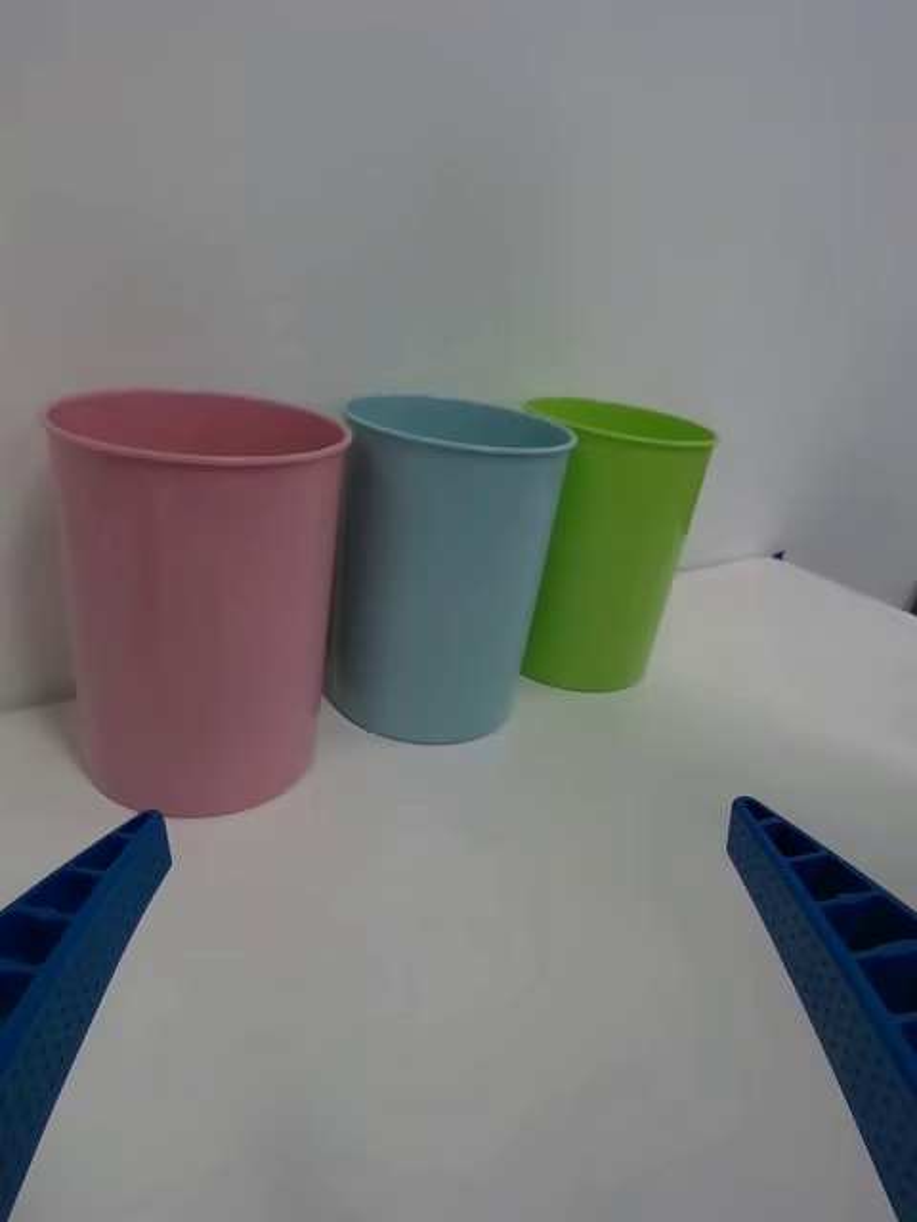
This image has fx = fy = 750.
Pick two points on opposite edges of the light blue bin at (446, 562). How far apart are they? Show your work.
Actual size ≈ 26.9 cm
Edge pixels: (424, 744), (462, 401)
Size in the image = √((462 − 424)² + (744 − 401)²) = 345 px
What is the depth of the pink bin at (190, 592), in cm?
42.1
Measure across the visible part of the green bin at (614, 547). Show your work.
Actual size ≈ 26.4 cm
Edge pixels: (616, 690), (621, 406)
Size in the image = √((621 − 616)² + (690 − 406)²) = 284 px
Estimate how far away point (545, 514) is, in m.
0.518
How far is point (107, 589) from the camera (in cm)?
39.3
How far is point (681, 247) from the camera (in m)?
0.709
